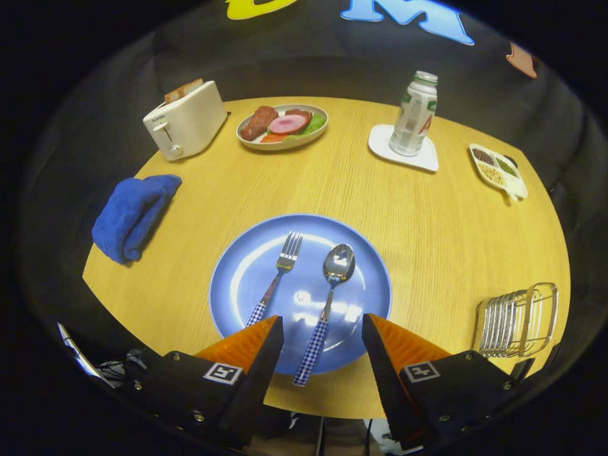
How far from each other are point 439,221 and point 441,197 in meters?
0.061

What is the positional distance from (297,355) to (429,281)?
190 millimetres

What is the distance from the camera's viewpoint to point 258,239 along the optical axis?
25.5 cm

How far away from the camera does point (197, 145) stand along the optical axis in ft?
1.288

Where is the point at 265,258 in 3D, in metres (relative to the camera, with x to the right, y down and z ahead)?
(-0.049, 0.042, 0.251)

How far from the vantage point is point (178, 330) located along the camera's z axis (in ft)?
0.704

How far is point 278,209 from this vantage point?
0.992ft

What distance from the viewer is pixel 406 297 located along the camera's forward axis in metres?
0.216

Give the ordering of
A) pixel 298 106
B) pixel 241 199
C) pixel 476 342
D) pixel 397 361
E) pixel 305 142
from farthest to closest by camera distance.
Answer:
pixel 298 106, pixel 305 142, pixel 241 199, pixel 476 342, pixel 397 361

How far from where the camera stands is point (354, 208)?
0.959ft

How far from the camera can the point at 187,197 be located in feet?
1.124

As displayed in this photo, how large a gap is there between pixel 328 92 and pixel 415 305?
682 mm

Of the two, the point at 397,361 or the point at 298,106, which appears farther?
the point at 298,106

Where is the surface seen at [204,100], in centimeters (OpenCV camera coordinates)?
(-24.5, -34.3, 35.5)

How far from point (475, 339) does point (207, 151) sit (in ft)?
2.107

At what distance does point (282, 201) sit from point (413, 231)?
197 millimetres

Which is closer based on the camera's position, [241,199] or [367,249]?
[367,249]

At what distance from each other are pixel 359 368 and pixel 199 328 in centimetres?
20.7

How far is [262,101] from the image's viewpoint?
56.8cm

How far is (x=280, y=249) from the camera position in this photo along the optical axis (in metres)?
0.257

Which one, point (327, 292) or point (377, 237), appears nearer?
point (327, 292)

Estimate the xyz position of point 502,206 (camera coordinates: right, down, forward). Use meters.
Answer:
(0.387, -0.055, 0.267)

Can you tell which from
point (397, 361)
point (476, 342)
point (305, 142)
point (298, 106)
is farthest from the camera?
point (298, 106)
